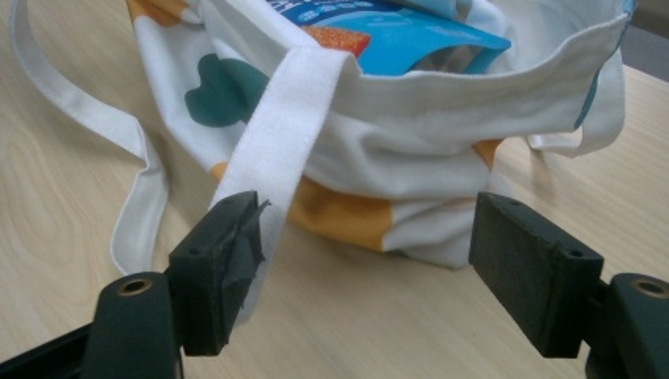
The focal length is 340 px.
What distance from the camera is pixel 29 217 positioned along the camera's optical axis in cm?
21.5

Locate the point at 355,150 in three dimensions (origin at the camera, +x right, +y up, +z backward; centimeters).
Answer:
(0.9, 1.5, -13.7)

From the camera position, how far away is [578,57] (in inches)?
5.34

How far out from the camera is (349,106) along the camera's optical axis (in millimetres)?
132

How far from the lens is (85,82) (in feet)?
0.993

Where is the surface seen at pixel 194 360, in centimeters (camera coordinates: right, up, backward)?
(-6.9, -8.5, -16.9)

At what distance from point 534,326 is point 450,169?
103 mm

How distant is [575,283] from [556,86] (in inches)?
4.41

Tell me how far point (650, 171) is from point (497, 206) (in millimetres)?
288

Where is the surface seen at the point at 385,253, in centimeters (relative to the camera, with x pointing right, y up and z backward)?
(3.2, -4.0, -21.4)

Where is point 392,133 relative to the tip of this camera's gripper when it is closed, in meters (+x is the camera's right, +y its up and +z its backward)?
(0.015, 0.030, -0.029)

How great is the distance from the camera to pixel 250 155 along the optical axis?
0.339ft

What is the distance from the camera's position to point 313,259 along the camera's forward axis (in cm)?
20.8

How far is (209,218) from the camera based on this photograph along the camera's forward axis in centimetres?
8.1

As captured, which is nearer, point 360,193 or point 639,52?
point 360,193

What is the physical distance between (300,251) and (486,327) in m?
0.114

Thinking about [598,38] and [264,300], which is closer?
[598,38]

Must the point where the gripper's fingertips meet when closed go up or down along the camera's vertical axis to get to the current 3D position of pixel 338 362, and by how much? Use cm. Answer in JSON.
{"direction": "down", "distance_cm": 8.1}

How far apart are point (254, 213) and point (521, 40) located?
0.684 ft

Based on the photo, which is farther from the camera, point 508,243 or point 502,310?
point 502,310

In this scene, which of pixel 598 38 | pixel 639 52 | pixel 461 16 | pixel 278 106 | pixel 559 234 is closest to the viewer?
pixel 559 234

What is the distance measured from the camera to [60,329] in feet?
0.574

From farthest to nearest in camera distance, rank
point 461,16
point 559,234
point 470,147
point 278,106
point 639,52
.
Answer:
point 639,52 → point 461,16 → point 470,147 → point 278,106 → point 559,234

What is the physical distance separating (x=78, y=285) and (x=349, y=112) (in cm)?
17.9

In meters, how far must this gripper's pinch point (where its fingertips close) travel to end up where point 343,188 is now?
0.035

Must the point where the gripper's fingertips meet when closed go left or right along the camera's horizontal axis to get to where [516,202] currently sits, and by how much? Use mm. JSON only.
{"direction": "right", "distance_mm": 39}

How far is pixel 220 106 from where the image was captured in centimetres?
20.7
